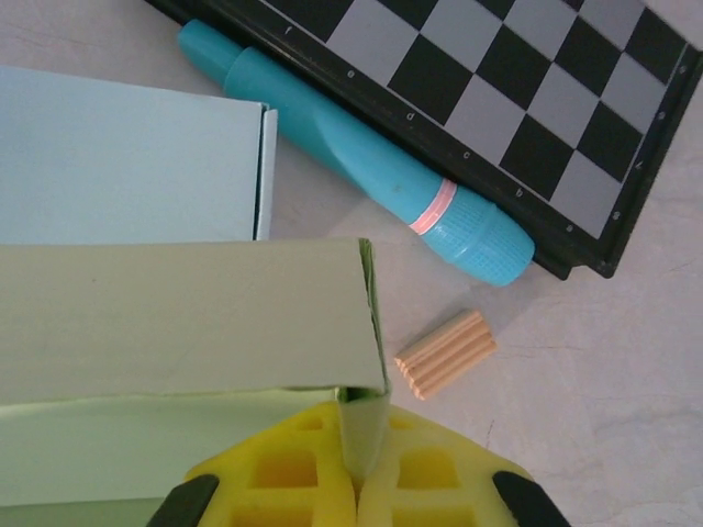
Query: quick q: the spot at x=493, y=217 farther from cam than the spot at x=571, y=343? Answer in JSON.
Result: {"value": false}
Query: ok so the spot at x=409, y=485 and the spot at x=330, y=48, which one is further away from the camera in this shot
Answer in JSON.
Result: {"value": "spot at x=330, y=48"}
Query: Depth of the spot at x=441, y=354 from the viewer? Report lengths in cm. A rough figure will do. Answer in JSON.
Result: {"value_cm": 26}
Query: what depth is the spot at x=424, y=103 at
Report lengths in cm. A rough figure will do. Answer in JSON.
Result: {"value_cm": 24}
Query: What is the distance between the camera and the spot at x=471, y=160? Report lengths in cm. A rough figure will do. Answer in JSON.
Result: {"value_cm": 25}
